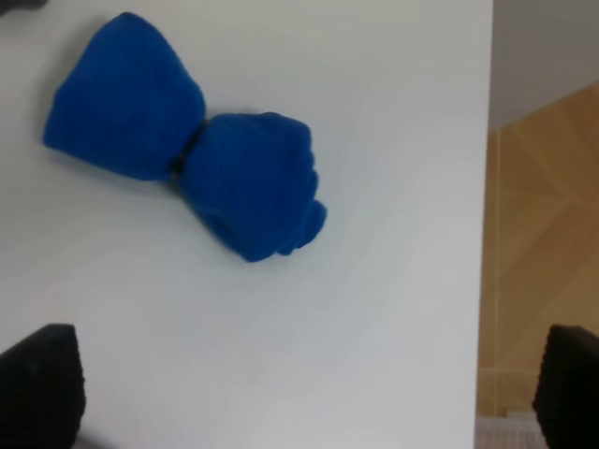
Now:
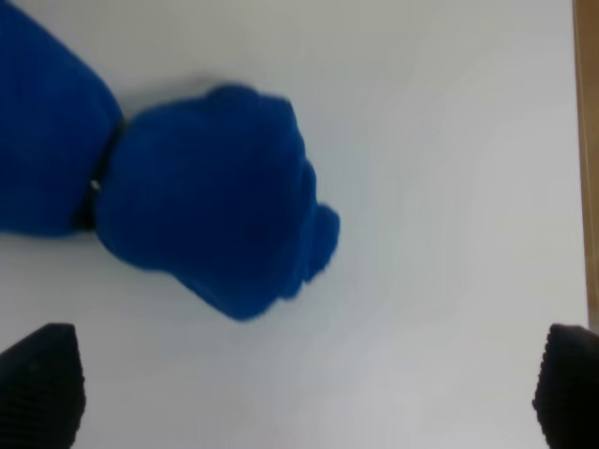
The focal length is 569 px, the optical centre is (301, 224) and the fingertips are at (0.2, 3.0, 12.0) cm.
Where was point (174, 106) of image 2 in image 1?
[241, 116]
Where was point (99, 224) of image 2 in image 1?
[185, 173]
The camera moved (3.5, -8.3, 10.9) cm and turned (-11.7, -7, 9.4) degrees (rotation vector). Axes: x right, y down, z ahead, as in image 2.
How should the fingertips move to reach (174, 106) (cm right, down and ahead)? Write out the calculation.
Same point in image 1: (241, 116)
Lens distortion: small
Corrected for the turn = (241, 116) rotated by (11.7, 7, -9.4) degrees = (282, -3)
Shift in y = -3 - 106 = -109 px
Pixels from centre = -3 - 224 = -227 px
Depth = (focal length × move down - pixels from centre × move ahead) / shift = (569 × (-8.3) - (-227) × 10.9) / (-109) = (-4722.7 - (-2474.3)) / (-109) = -2248.4 / (-109) = 20.6 cm
Right of the camera = (x - centre x) × depth / focal length = (174 - 301) × 20.6 / 569 = -4.6 cm
Down from the camera = (y - centre y) × depth / focal length = (106 - 224) × 20.6 / 569 = -4.3 cm
Offset = (right, down, depth) - fingertips = (-4.6, -4.3, 20.6) - (0.2, 3.0, 12.0) = (-4.8, -7.3, 8.6) cm
Between the fingers? no
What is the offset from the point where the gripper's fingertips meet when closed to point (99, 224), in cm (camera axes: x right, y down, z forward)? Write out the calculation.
Same point in image 1: (185, 173)
Lens distortion: small
Corrected for the turn = (185, 173) rotated by (11.7, 7, -9.4) degrees = (236, 69)
Shift in y = 69 - 224 = -155 px
Pixels from centre = 69 - 224 = -155 px
Depth = (focal length × move down - pixels from centre × move ahead) / shift = (569 × (-8.3) - (-155) × 10.9) / (-155) = (-4722.7 - (-1689.5)) / (-155) = -3033.2 / (-155) = 19.6 cm
Right of the camera = (x - centre x) × depth / focal length = (99 - 301) × 19.6 / 569 = -7.0 cm
Down from the camera = (y - centre y) × depth / focal length = (224 - 224) × 19.6 / 569 = 0.0 cm
Offset = (right, down, depth) - fingertips = (-7.0, 0.0, 19.6) - (0.2, 3.0, 12.0) = (-7.2, -3.0, 7.6) cm
Between the fingers? no
